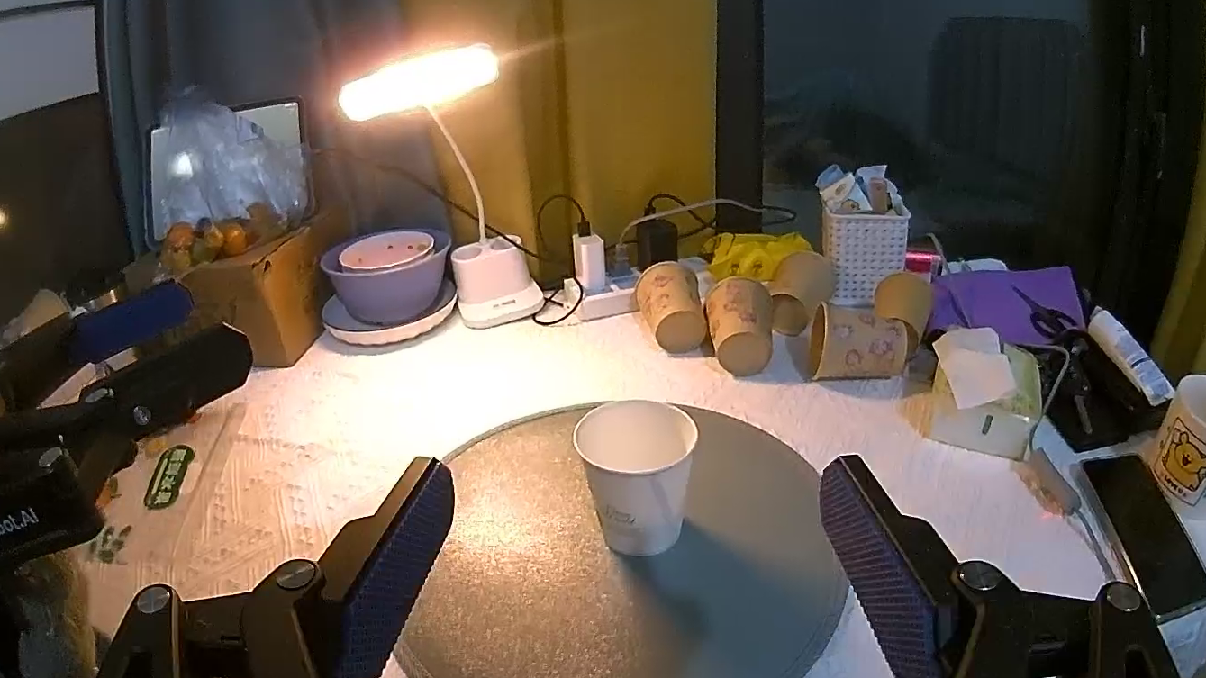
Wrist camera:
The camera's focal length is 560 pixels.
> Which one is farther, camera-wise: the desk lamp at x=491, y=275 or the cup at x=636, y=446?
desk lamp
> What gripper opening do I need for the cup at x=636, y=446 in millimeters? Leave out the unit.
58
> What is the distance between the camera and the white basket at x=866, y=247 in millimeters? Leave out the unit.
597
